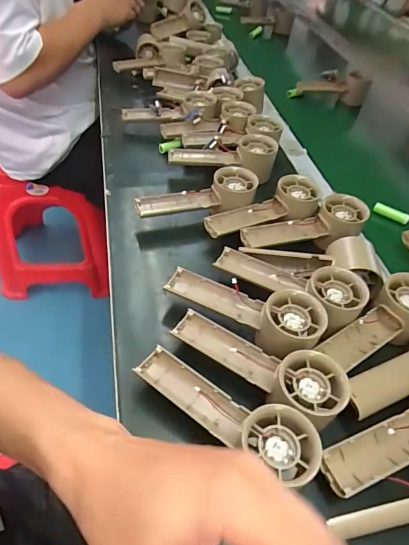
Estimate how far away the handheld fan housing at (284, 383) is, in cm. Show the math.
Opposite edges: (186, 311), (347, 406)
Real span ≈ 16.0 cm
Apparent span = sqrt((347 - 186)^2 + (406 - 311)^2) = 187 px
Focal length ≈ 390 px
Depth = focal length * real span / apparent span = 390 * 16.0 / 187 = 33.4 cm
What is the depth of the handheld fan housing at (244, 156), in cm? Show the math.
Opposite edges: (170, 150), (271, 173)
Real span ≈ 15.4 cm
Apparent span = sqrt((271 - 170)^2 + (173 - 150)^2) = 104 px
Depth = focal length * real span / apparent span = 390 * 15.4 / 104 = 57.8 cm
